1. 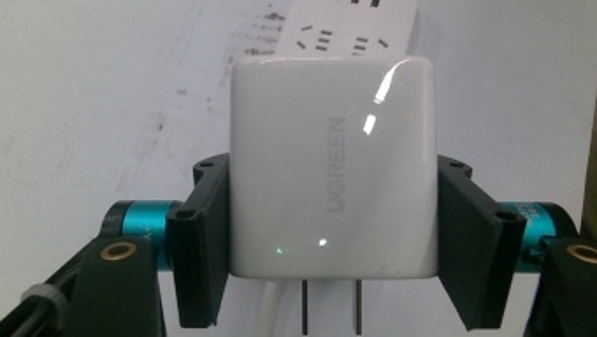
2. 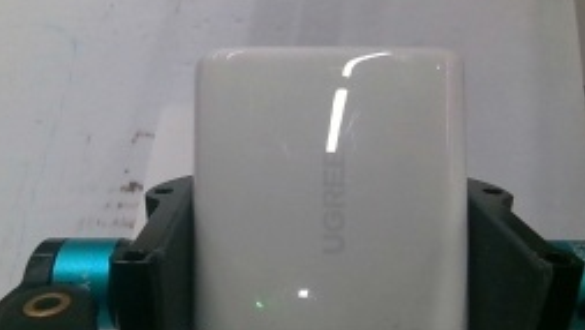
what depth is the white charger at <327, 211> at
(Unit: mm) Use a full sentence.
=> The white charger at <327, 211> appears at a camera distance of 94 mm.
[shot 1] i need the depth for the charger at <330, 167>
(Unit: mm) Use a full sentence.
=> From where the picture was taken, the charger at <330, 167> is about 93 mm away.
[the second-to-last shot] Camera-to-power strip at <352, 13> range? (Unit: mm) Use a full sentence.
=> The z-distance from the camera to the power strip at <352, 13> is 268 mm.
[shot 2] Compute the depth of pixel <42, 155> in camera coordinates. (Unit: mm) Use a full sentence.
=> The distance between the lens and pixel <42, 155> is 296 mm.
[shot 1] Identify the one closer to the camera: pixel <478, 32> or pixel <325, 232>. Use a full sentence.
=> Looking at pixel <478, 32> and pixel <325, 232>, what sits nearer the lens is pixel <325, 232>.
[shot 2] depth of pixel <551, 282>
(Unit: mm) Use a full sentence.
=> Measured from the camera, pixel <551, 282> is 75 mm away.
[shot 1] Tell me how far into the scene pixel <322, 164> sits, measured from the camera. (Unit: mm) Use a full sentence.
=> The distance from the camera to pixel <322, 164> is 93 mm.
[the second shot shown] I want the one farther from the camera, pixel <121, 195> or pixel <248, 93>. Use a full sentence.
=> Between pixel <121, 195> and pixel <248, 93>, the object deeper in the scene is pixel <121, 195>.
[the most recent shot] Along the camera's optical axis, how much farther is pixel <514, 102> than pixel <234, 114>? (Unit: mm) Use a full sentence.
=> Relative to the camera, pixel <514, 102> is deeper than pixel <234, 114> by 176 mm.
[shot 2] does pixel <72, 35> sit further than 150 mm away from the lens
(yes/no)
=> yes
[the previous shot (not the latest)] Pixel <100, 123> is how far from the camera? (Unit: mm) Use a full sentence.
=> Along the camera's viewing axis, pixel <100, 123> is 291 mm out.
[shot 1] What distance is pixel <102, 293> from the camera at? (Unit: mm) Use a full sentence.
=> From where the picture was taken, pixel <102, 293> is about 59 mm away.
